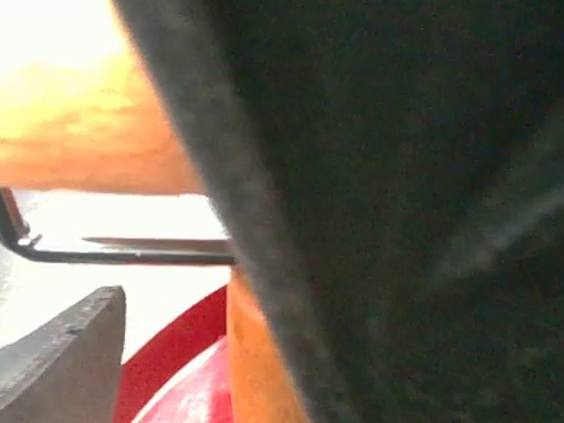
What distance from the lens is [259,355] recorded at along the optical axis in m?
0.07

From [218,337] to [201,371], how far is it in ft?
0.04

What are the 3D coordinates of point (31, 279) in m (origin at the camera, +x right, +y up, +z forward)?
(-0.099, -0.027, 0.242)

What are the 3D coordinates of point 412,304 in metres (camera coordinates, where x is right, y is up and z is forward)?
(0.008, -0.006, 0.038)

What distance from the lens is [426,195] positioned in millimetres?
34

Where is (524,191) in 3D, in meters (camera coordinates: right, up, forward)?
(0.012, 0.001, 0.033)

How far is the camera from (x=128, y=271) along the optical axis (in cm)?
24.1

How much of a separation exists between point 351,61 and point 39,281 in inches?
9.31

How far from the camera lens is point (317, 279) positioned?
0.04 meters

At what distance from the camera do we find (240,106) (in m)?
0.03

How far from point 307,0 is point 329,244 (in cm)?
1.3

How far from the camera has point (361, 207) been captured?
0.03m

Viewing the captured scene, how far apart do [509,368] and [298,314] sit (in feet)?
0.05

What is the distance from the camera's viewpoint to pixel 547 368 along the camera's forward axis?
4.2 centimetres

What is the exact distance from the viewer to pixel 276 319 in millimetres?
39

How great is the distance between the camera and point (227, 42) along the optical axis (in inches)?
1.11

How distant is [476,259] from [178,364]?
0.20 m
